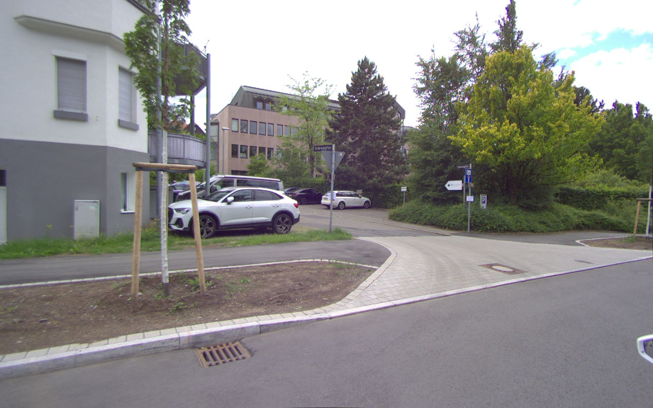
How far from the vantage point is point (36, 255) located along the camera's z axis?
662cm

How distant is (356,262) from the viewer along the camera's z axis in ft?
23.2

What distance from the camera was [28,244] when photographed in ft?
24.3

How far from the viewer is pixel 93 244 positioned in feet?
26.0

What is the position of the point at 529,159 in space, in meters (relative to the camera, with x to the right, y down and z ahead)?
(10.64, -2.37, 17.80)

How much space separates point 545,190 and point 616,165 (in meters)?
23.6

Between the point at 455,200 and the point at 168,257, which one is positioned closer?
the point at 168,257

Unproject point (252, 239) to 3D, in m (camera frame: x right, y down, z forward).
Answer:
(-2.17, 0.90, 9.57)

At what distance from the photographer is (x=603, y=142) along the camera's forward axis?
36331 millimetres

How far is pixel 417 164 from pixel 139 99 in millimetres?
17173

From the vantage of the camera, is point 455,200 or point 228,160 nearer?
point 455,200

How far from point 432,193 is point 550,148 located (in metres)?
5.86

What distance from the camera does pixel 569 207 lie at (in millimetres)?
20455

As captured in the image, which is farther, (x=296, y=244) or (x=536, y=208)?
(x=536, y=208)

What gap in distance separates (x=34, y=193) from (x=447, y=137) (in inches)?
653

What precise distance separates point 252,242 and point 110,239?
139 inches

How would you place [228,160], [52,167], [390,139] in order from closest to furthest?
1. [52,167]
2. [390,139]
3. [228,160]

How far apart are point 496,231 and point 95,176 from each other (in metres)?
15.4

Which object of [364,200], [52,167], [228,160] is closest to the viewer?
[52,167]

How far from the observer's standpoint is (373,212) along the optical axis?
22.7 m

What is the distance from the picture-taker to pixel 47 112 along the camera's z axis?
8458 millimetres

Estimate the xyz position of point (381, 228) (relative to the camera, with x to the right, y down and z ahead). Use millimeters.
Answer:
(2255, 910, 14494)

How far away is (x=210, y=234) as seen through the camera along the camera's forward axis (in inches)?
407
